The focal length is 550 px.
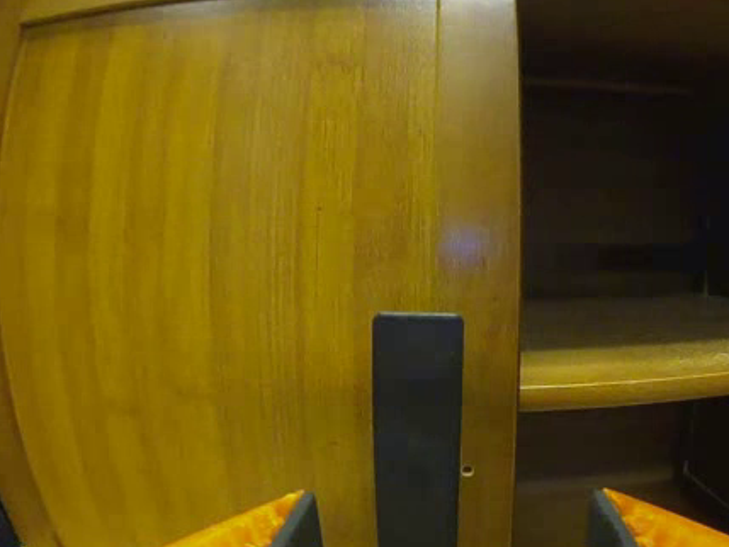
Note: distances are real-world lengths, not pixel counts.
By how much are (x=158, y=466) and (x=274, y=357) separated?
0.09 metres

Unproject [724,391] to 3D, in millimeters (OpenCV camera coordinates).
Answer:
(169, 68, 213)

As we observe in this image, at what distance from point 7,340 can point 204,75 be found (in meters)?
0.17

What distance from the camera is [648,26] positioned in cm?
27.0

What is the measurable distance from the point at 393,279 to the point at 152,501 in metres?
0.17

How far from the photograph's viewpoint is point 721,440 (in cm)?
47.1

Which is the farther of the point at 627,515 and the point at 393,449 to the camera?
the point at 393,449

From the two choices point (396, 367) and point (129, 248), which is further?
point (129, 248)

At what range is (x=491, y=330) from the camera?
0.21m

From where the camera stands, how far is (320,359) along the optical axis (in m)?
0.22

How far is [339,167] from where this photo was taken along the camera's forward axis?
0.21 metres

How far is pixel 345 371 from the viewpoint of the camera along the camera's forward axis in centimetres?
21.6

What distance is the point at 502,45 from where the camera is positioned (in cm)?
19.3

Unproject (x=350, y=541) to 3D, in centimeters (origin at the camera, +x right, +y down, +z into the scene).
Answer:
(-1.1, 14.1, 22.6)

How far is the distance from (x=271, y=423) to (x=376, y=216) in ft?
0.35

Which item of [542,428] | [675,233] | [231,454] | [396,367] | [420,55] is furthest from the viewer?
[542,428]

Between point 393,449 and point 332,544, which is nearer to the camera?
point 393,449

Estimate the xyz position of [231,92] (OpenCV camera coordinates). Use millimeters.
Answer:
(-57, -82, 207)

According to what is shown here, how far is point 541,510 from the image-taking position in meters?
0.55

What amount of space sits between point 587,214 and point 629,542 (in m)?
0.47

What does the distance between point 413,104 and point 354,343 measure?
10.9 centimetres

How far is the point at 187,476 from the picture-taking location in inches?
9.00

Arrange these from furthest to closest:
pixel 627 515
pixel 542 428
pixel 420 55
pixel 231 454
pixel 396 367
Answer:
pixel 542 428
pixel 231 454
pixel 420 55
pixel 396 367
pixel 627 515
